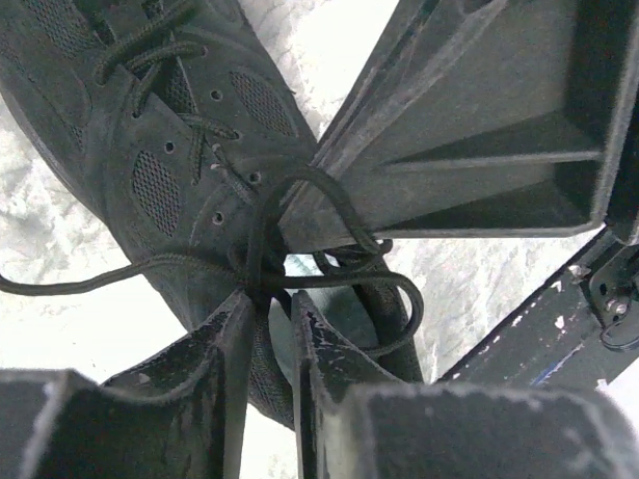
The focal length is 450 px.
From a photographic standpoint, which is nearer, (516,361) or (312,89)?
(312,89)

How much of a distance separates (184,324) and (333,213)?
8.7 centimetres

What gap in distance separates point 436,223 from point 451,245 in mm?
182

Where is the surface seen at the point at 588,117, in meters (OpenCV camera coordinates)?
(0.056, -0.025, 0.097)

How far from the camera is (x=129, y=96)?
14.1 cm

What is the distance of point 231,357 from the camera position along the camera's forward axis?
0.09 metres

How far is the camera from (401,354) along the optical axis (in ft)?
0.58

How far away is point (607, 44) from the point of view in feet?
0.28

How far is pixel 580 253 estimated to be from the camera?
1.128 ft

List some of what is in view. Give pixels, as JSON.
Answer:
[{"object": "laces", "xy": [97, 282]}]

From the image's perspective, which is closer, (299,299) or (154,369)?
(154,369)

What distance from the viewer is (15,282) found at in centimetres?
20.6

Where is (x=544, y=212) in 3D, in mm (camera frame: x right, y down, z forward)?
(55, -7, 114)

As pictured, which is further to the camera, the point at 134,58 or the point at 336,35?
the point at 336,35

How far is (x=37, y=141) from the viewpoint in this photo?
0.523ft

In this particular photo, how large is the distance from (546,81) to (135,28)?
0.390 ft

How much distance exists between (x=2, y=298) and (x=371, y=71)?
0.671ft

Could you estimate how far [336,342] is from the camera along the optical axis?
0.10m
